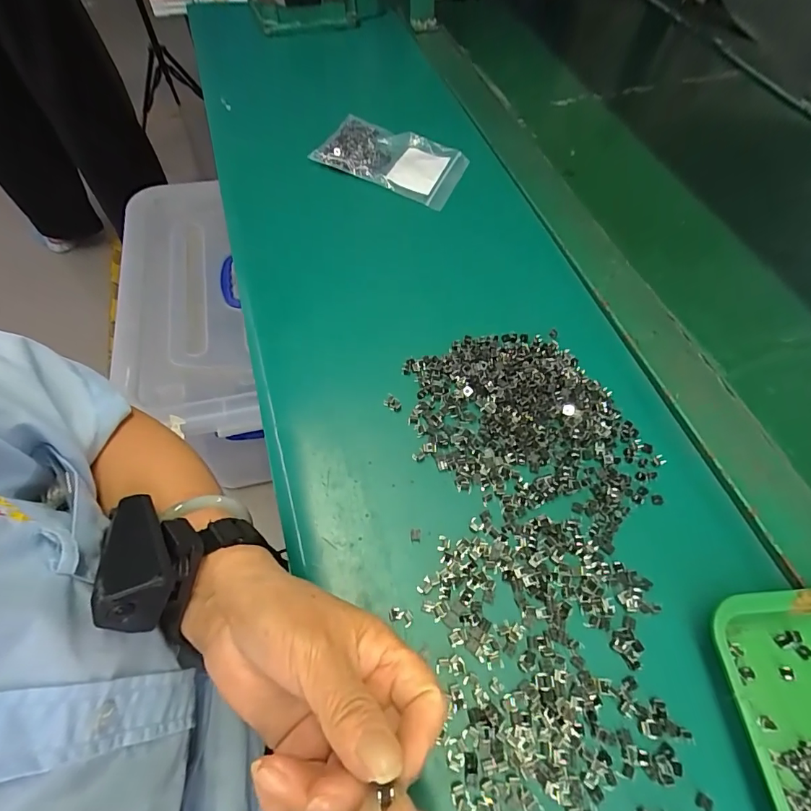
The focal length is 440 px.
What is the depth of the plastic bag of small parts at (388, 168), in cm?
48.3
